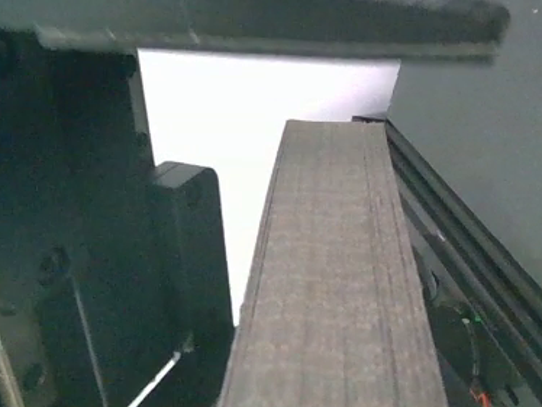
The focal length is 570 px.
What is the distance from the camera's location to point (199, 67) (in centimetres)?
57.4

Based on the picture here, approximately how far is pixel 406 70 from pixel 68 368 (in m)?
0.455

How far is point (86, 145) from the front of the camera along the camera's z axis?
114 millimetres

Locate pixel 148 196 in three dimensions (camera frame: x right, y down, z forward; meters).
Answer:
(-0.028, -0.002, 0.136)

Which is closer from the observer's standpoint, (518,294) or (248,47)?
(248,47)

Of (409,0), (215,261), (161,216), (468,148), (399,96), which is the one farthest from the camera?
(399,96)

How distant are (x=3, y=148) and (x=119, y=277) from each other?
4.2 centimetres

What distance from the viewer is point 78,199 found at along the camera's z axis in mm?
115

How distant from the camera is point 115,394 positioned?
0.130 m

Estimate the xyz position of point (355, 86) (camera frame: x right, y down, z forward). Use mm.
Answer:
(93, -129, 611)

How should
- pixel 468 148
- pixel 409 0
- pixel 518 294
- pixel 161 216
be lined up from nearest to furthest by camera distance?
pixel 409 0
pixel 161 216
pixel 518 294
pixel 468 148

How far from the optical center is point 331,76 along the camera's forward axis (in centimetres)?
60.2

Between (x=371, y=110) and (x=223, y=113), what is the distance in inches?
6.51

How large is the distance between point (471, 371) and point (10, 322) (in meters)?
0.323

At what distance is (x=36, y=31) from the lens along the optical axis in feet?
0.254

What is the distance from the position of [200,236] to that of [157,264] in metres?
0.013

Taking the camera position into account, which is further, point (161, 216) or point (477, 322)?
point (477, 322)

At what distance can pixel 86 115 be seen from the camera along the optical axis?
4.41 inches

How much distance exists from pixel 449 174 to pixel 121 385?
0.355 metres

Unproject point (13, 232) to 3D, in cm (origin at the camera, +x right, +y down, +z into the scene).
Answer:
(-4.4, 0.5, 10.2)

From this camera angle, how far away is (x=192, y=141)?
2.025ft

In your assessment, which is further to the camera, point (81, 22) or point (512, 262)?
point (512, 262)

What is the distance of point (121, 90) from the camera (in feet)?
0.395
